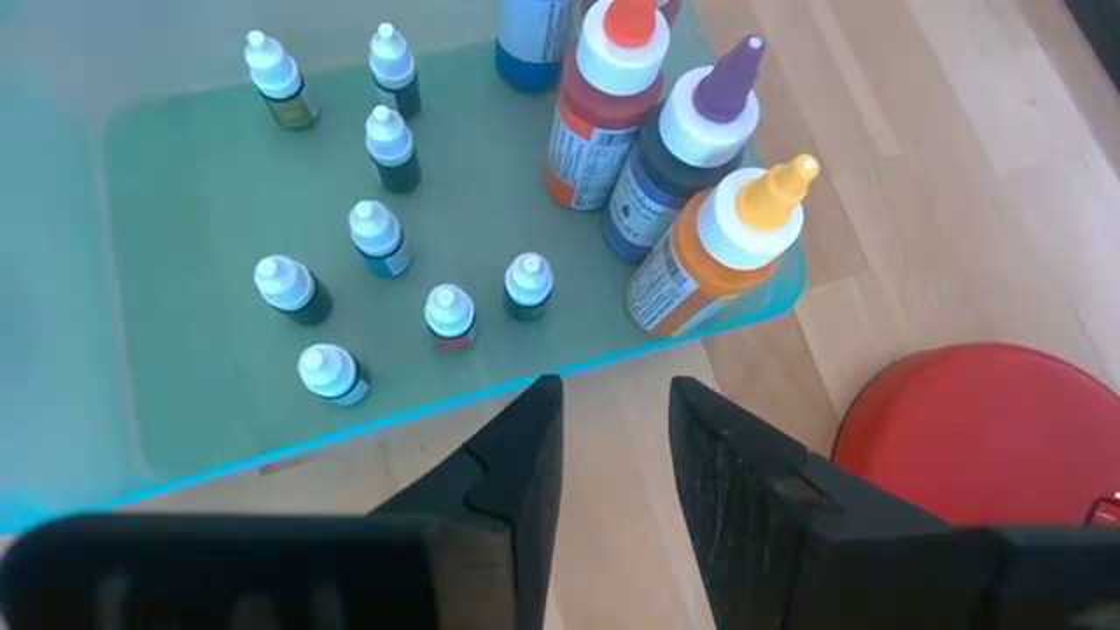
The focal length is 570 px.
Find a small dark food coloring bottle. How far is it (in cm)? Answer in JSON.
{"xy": [289, 287], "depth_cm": 19.6}
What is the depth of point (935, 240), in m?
0.279
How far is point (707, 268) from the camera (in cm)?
17.5
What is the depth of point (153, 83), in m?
0.251
